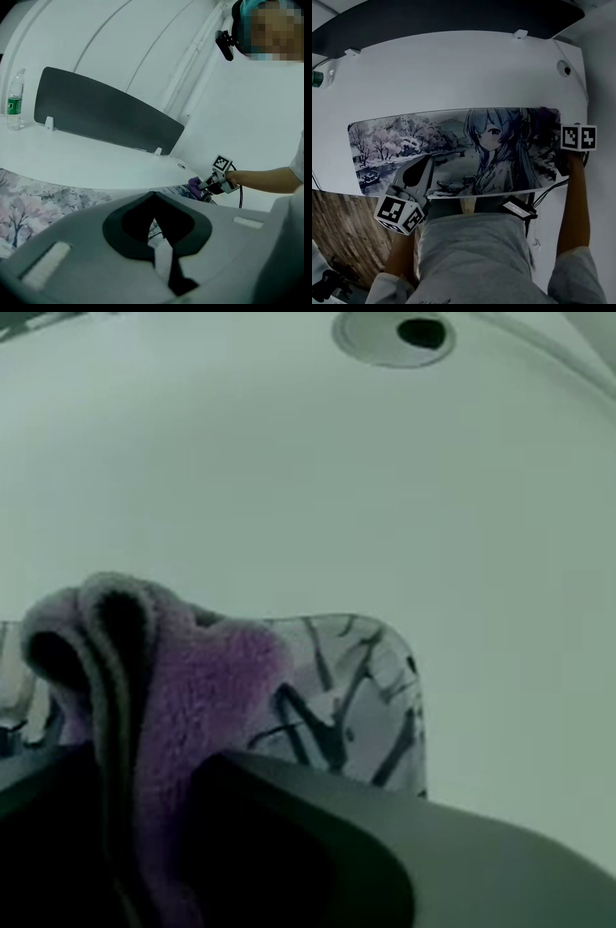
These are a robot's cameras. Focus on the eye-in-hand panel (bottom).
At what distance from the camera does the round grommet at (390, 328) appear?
19.4 cm

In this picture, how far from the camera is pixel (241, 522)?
15.2 cm

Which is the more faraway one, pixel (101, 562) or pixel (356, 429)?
Pixel (356, 429)

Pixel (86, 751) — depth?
8.7 cm

